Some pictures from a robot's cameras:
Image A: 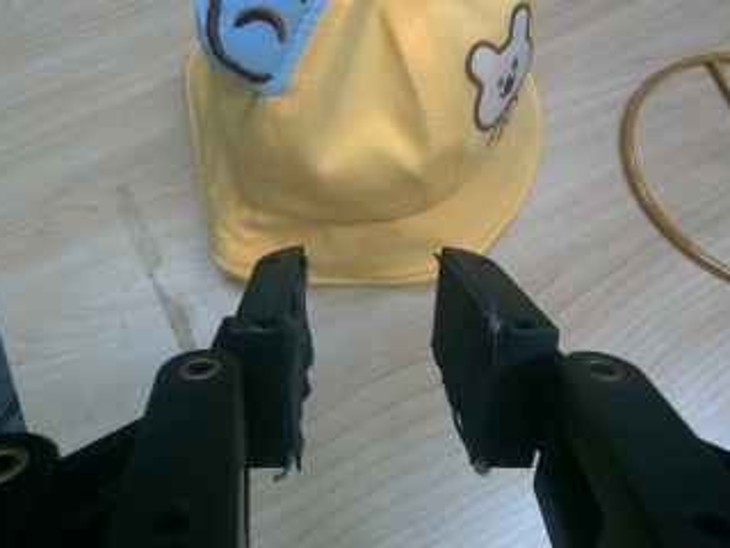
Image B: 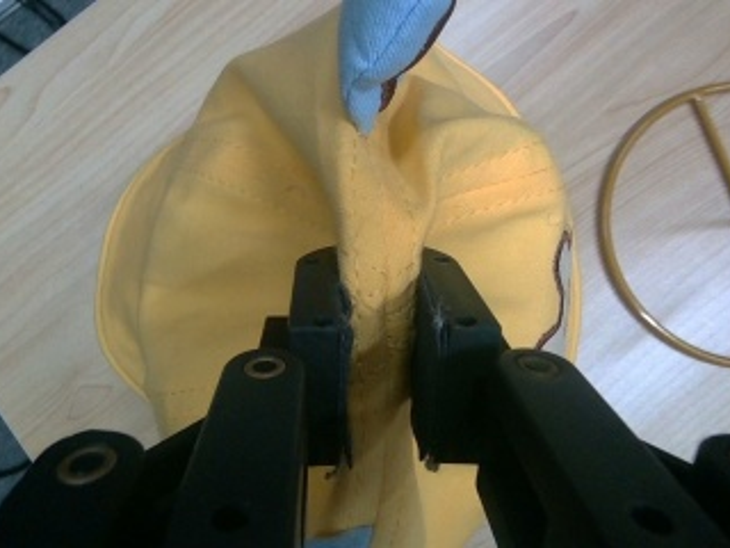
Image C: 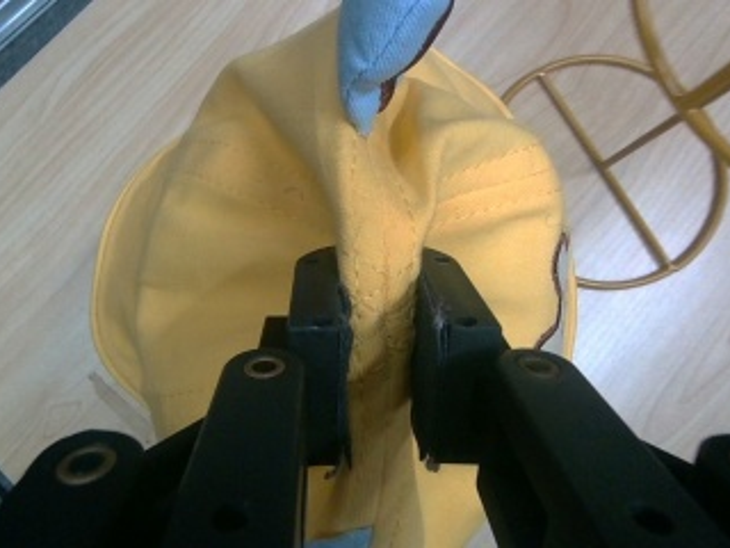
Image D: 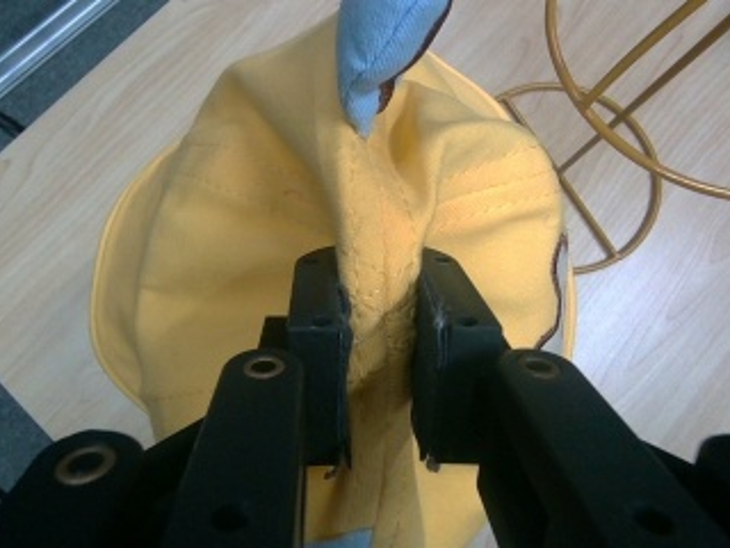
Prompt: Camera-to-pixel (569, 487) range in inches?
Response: ~2.1 inches.

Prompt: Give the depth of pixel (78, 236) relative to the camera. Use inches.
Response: ~14.5 inches.

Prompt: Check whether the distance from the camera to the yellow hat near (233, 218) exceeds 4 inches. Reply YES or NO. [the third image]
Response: YES.

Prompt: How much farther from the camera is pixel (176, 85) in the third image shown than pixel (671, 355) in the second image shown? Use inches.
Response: 1.9 inches.

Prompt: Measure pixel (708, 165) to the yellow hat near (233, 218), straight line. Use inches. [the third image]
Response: ~13.4 inches.

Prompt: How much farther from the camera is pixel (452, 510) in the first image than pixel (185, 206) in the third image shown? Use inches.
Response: 3.1 inches.

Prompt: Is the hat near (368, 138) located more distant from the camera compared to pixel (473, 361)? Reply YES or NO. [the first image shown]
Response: YES.

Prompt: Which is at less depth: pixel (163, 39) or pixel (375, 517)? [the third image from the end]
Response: Pixel (375, 517).

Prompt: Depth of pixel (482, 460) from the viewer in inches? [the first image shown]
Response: ~3.3 inches.

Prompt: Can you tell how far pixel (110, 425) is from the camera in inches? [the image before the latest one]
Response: ~11.8 inches.

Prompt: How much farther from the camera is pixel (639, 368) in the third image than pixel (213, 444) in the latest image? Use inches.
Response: 10.5 inches.

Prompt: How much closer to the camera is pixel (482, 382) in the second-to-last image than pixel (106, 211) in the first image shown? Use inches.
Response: 6.9 inches.

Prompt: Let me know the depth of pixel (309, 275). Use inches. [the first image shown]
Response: ~9.6 inches.

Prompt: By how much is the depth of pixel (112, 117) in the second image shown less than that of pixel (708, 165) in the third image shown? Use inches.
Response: 2.1 inches.

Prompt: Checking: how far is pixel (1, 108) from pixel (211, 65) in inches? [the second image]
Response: ~5.3 inches.

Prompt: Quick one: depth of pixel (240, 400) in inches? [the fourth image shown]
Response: ~2.6 inches.

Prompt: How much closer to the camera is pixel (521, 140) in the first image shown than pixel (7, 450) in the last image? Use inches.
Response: 24.4 inches.

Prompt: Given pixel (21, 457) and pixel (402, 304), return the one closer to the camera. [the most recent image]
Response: Pixel (402, 304).

